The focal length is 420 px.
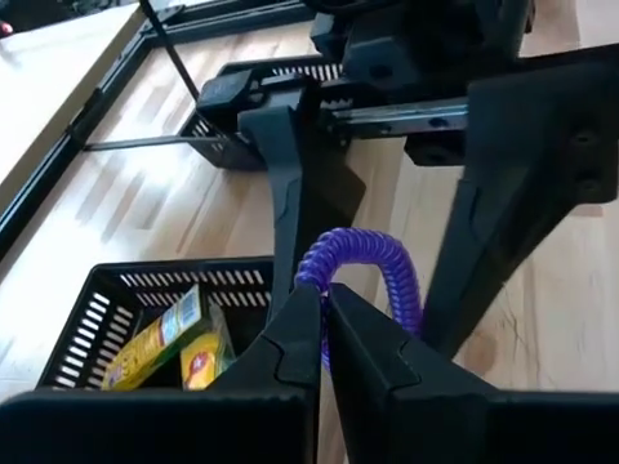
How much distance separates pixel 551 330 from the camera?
0.243 m

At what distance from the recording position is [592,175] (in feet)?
0.392

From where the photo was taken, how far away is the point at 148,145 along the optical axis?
1.575 ft

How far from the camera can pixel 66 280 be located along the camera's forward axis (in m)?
0.385

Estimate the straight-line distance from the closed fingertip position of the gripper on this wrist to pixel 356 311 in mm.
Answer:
23

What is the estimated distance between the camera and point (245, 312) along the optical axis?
0.984ft

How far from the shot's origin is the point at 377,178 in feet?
1.140

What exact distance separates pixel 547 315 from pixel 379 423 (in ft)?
0.735

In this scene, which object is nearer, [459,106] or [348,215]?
[459,106]

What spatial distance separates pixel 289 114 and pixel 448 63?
0.053m

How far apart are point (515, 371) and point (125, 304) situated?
0.892 feet

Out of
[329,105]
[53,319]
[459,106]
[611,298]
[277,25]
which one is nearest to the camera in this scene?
[459,106]

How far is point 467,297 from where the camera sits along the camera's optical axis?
11.1cm

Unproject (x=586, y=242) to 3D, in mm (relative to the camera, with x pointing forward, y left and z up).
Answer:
(267, -170, -7)

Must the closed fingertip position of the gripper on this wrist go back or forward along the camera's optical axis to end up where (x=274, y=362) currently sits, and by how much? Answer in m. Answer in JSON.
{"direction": "back", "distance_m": 0.045}

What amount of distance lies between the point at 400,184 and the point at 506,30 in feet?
0.676

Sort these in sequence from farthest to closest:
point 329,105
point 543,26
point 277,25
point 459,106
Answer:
1. point 277,25
2. point 543,26
3. point 329,105
4. point 459,106

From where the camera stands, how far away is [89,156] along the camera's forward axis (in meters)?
0.505

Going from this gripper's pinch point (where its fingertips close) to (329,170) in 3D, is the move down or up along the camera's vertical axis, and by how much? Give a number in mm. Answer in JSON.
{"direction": "up", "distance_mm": 44}

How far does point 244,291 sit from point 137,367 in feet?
0.278

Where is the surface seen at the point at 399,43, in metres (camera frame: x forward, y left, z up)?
(0.128, -0.027, 0.057)

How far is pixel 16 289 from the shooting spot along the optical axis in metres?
0.399

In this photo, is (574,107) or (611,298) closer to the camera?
(574,107)

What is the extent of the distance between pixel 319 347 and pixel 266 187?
31.5cm

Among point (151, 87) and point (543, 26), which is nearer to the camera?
point (543, 26)

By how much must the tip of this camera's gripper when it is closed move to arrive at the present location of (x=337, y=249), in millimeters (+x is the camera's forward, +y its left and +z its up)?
(3, -5, 15)

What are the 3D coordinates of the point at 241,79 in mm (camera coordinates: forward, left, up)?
(166, 27, 61)
